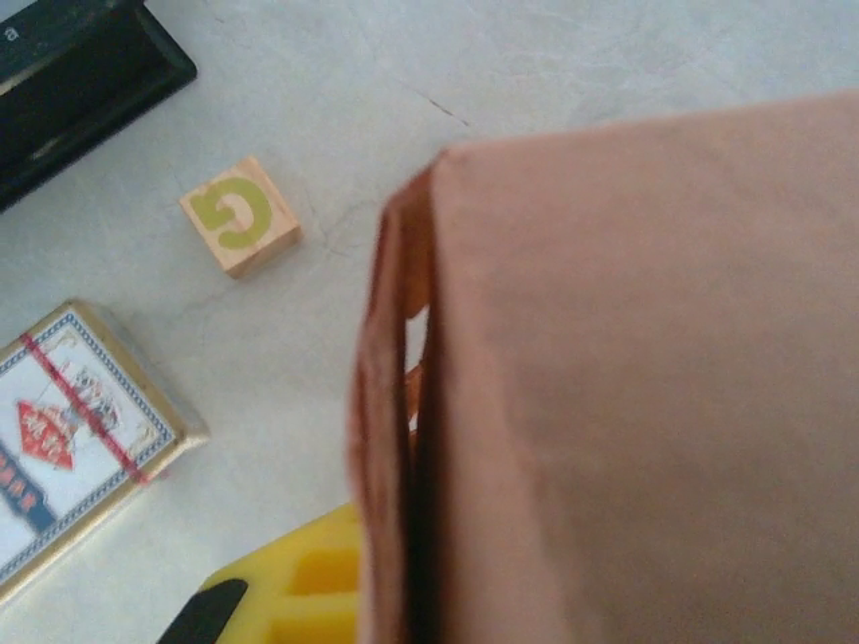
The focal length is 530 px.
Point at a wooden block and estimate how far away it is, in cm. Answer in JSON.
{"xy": [239, 213], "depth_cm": 17.4}
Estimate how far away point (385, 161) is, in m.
0.195
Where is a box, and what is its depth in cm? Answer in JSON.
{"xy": [67, 472], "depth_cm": 15.5}
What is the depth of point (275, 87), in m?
0.197
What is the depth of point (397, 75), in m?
0.200
